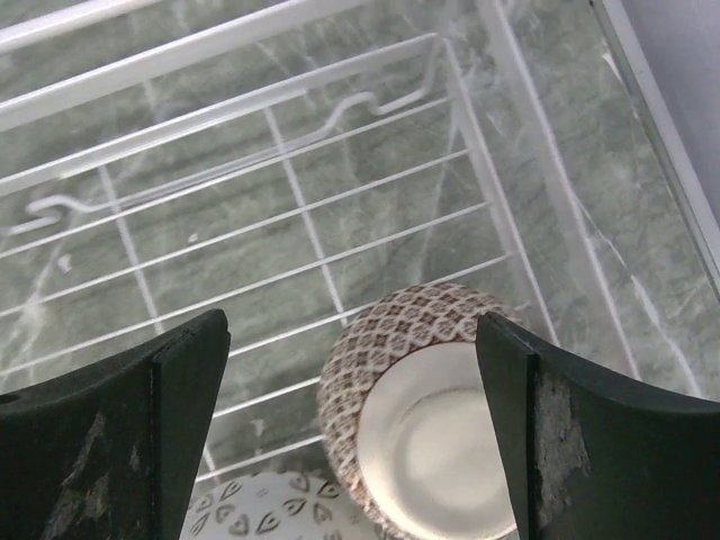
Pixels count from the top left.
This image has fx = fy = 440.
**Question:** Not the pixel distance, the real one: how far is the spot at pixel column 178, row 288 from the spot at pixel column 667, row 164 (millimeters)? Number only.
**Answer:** 295

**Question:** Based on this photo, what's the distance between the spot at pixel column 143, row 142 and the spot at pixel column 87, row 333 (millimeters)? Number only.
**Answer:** 115

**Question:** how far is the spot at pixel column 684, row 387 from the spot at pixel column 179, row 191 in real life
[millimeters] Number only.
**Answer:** 315

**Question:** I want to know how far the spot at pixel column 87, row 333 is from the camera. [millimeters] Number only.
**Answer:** 255

